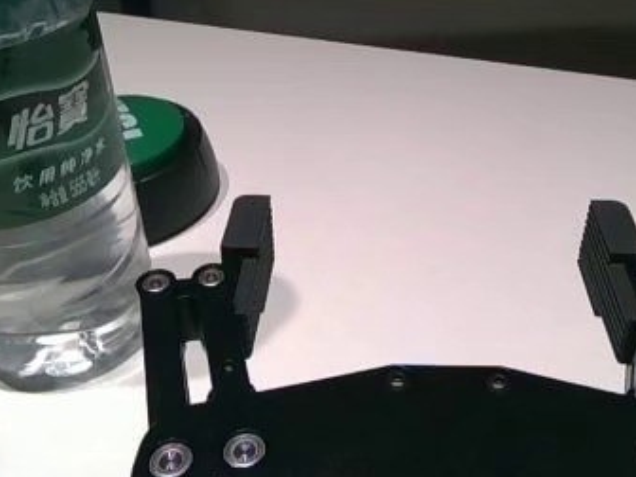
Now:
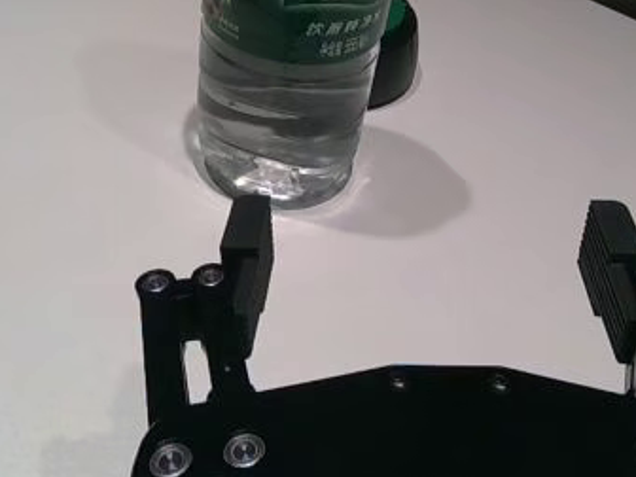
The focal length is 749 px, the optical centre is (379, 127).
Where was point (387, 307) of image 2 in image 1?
hidden
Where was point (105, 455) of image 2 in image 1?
out of view
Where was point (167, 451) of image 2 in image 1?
on the gripper
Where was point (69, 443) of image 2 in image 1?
out of view
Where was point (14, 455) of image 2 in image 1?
out of view
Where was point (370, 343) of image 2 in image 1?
out of view
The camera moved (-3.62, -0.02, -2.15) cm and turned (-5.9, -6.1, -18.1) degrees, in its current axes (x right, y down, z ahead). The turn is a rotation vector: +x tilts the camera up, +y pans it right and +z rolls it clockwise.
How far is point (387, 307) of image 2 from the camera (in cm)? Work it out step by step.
Match in image 1: hidden, so can't triangulate
Depth ≈ 25.1 cm
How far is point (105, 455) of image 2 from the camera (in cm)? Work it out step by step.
Match in image 1: out of view, so can't triangulate
Depth ≈ 19.4 cm
